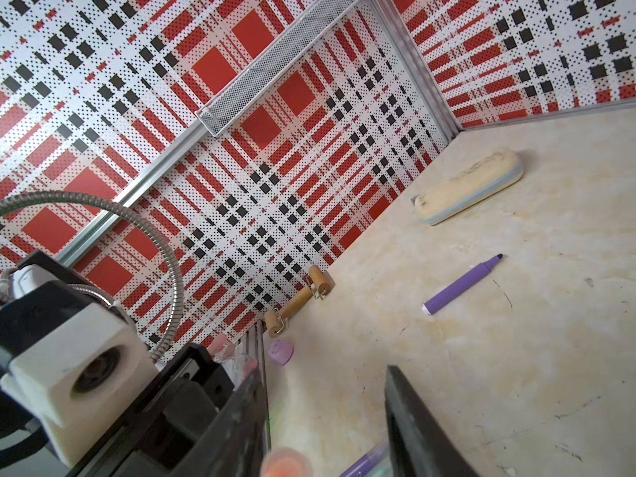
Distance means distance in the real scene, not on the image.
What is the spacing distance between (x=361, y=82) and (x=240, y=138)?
33.3 cm

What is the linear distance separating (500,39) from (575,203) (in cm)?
36.2

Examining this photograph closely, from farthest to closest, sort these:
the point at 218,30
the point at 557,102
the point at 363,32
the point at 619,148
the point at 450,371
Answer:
the point at 363,32 → the point at 218,30 → the point at 557,102 → the point at 619,148 → the point at 450,371

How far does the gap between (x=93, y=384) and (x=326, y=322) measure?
1.435 ft

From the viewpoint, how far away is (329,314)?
535 mm

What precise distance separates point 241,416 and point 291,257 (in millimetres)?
658

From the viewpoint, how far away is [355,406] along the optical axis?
0.35 meters

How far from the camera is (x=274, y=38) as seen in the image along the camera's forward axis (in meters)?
0.60

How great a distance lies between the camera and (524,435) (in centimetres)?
22.3

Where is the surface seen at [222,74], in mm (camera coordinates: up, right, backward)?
(339, -211, -592)

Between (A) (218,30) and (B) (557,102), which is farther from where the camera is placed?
(A) (218,30)

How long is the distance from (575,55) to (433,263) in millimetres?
405

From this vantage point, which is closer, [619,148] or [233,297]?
[619,148]

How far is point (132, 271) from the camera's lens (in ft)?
2.10

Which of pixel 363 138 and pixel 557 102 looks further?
pixel 363 138

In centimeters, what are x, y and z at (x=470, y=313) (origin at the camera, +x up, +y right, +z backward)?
(-8.7, 19.0, -32.8)

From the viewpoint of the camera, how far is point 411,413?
72mm

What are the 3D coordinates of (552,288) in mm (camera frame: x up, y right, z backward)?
(-50, 254, -283)

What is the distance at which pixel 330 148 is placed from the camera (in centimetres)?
69.1

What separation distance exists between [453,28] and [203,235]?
70.8 centimetres

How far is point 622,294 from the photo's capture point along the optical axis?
0.24 metres

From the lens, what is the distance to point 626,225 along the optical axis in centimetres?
27.4

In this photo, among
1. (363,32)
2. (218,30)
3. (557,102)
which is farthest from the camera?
(363,32)

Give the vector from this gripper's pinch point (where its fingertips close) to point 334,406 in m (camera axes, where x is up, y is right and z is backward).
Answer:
(-0.170, 0.021, -0.282)

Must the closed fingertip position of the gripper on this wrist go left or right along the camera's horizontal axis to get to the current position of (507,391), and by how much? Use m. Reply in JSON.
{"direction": "right", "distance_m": 0.177}

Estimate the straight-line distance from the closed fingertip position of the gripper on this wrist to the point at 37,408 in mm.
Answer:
106

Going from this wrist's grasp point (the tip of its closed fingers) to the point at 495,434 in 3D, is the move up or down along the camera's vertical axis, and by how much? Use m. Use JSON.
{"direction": "down", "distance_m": 0.114}
